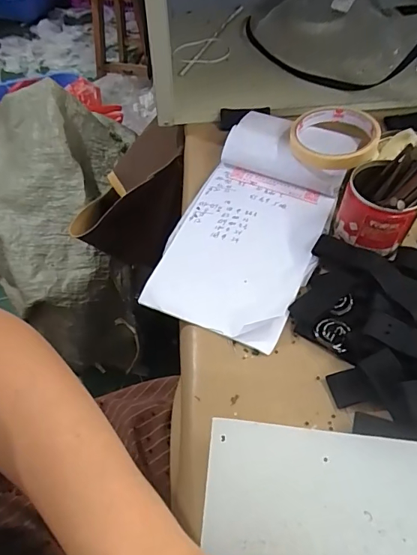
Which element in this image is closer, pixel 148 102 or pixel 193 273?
pixel 193 273

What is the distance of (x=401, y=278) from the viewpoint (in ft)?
1.266

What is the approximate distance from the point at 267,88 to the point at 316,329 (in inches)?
14.74

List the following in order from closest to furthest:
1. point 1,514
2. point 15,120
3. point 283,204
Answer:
point 1,514
point 283,204
point 15,120

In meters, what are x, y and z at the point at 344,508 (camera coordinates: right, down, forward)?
(0.082, 0.140, 0.268)

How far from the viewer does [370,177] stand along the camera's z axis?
0.412 m

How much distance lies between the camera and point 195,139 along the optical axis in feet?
1.738

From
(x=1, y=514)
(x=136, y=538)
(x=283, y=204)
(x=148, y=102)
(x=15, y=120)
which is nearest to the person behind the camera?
(x=136, y=538)

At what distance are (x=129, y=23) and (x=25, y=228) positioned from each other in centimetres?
206.4

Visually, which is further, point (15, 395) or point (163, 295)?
point (163, 295)

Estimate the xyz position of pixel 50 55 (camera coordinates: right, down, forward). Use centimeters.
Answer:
(-90.3, -127.1, 236.5)

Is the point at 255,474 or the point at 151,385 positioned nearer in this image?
the point at 255,474

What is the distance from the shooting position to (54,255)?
2.723ft

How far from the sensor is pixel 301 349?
367 mm

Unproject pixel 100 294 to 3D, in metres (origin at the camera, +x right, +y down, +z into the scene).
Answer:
(-0.213, 0.033, 0.831)

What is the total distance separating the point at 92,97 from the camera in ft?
5.002

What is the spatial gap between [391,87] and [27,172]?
2.277ft

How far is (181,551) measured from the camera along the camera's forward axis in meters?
0.223

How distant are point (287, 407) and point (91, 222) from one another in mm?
451

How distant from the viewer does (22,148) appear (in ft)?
2.888

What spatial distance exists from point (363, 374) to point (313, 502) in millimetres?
109

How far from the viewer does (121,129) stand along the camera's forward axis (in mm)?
1031

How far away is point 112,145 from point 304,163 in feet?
2.030
